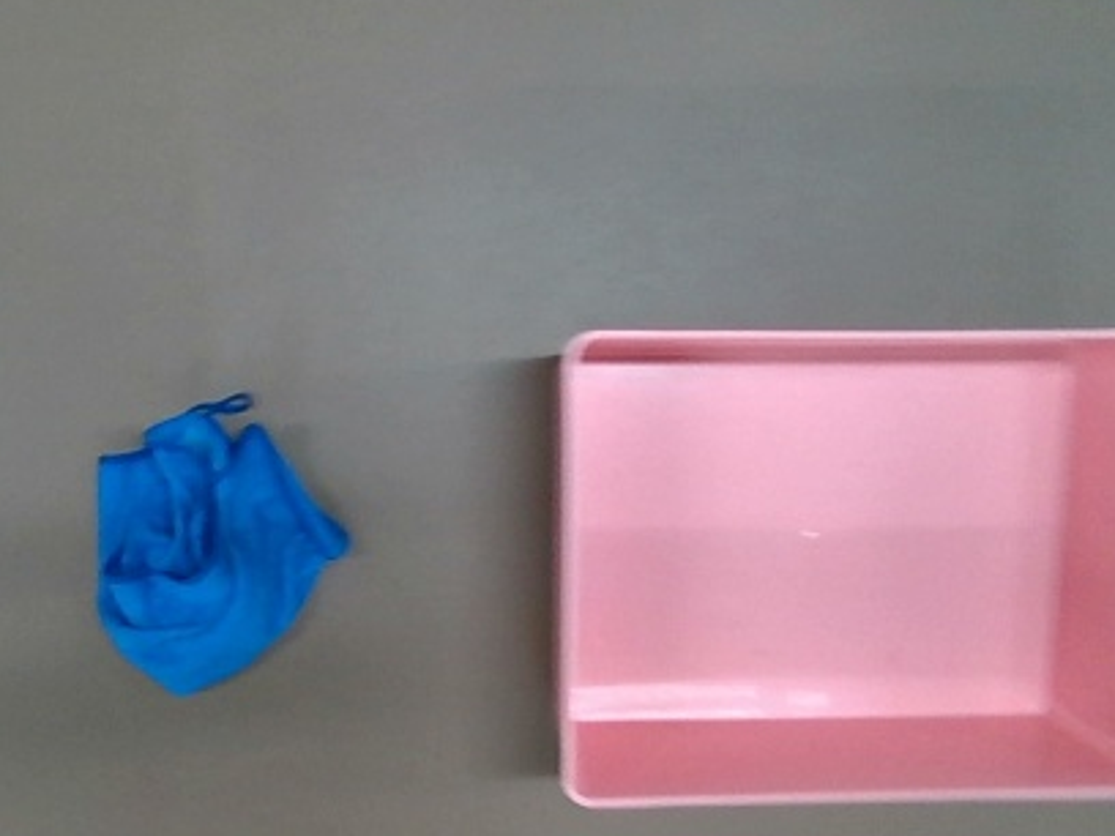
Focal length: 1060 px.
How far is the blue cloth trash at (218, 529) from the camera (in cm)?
59.9
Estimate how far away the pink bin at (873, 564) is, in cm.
56.3
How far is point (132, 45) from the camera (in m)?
0.577
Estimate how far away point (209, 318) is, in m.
0.597
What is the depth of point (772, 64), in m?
0.582
